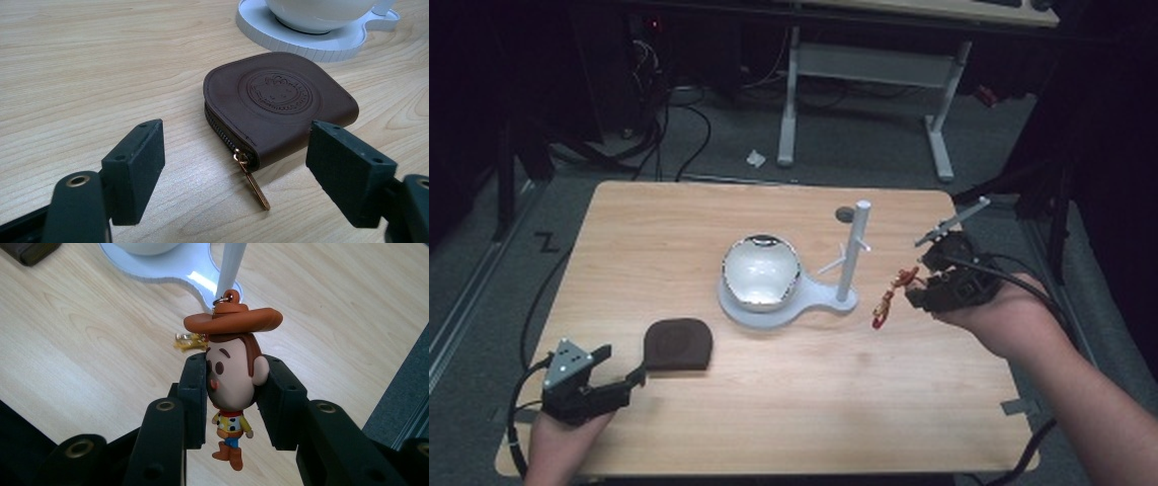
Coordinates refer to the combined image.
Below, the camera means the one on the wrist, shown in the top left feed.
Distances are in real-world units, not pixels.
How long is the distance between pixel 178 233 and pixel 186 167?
40 millimetres

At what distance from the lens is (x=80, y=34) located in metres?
0.234

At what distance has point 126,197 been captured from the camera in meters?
0.069

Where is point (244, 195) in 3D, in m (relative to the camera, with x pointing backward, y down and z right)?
(-0.137, 0.046, 0.018)

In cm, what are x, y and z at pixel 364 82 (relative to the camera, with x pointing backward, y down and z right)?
(-23.0, -4.1, 15.9)

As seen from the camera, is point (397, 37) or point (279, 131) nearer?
point (279, 131)

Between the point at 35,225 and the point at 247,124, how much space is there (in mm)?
112

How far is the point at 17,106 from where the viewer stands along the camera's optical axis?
0.162 m

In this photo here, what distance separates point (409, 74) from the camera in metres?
0.249

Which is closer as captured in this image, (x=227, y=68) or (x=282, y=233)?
(x=282, y=233)

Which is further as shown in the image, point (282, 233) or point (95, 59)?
point (95, 59)

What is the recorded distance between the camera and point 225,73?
171 millimetres

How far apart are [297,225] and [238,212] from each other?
3.6 centimetres

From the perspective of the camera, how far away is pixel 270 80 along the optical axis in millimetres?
172

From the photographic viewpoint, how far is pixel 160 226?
0.395ft

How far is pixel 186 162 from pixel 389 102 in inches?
8.02

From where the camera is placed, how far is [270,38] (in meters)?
0.247
